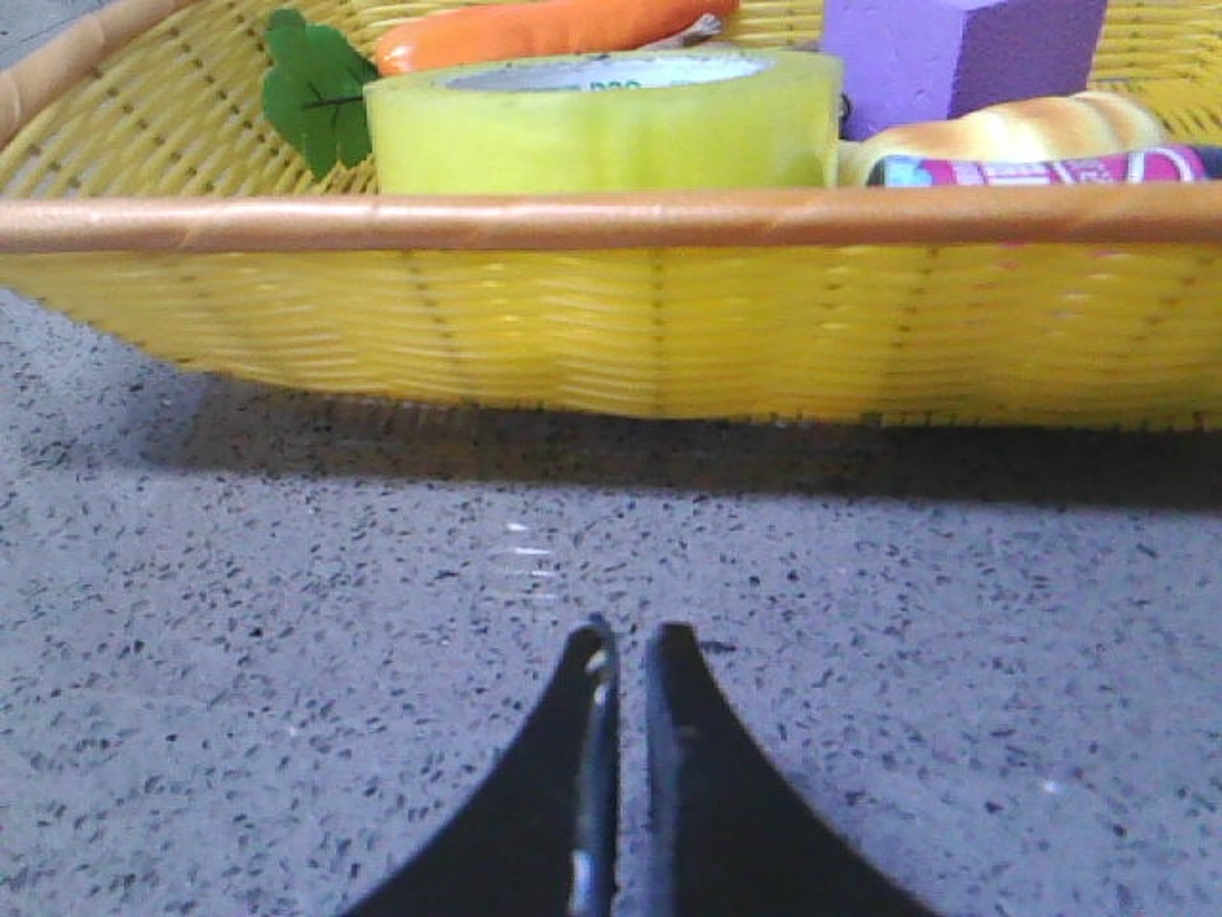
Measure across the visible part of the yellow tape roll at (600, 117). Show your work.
True span ≈ 10.8 cm
Edge pixels: (368, 128), (839, 114)
Span in the image = sqrt((839 - 368)^2 + (128 - 114)^2) = 471 px
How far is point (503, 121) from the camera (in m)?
0.190
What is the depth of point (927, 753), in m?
0.153
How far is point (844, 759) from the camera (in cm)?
15.2
